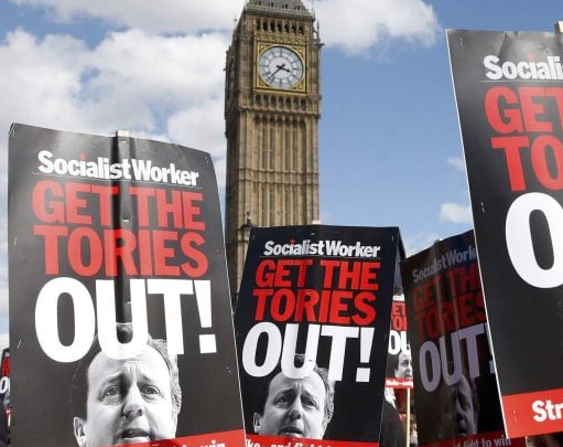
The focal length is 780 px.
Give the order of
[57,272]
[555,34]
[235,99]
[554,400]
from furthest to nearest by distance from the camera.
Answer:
[235,99] > [57,272] > [555,34] > [554,400]

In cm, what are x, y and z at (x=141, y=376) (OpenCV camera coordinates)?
(-59, 64, 336)

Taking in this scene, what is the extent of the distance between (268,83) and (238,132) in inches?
176

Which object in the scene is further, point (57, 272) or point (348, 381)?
point (348, 381)

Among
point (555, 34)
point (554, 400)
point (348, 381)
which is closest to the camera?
point (554, 400)

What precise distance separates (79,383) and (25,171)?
91 centimetres

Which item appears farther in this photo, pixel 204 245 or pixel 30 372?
pixel 204 245

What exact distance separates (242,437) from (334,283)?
1945 millimetres

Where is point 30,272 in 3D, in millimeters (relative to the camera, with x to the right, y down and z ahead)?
(-1005, 193, 3223)

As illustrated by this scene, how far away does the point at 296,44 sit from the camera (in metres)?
59.6

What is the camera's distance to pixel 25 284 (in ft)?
10.5

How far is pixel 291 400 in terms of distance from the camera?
499 cm

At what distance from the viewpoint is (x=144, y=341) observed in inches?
134

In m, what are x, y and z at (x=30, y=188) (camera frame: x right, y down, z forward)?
(-1.05, -0.15, 3.37)

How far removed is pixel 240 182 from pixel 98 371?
56.6 meters

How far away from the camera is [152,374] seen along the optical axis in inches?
133

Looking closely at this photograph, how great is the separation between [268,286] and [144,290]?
2023mm

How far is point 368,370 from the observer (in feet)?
16.3

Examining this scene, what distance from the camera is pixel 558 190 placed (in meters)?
2.55

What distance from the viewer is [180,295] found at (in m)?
3.59

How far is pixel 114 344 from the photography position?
3333 millimetres

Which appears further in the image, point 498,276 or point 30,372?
point 30,372

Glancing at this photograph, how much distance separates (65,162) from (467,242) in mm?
2406
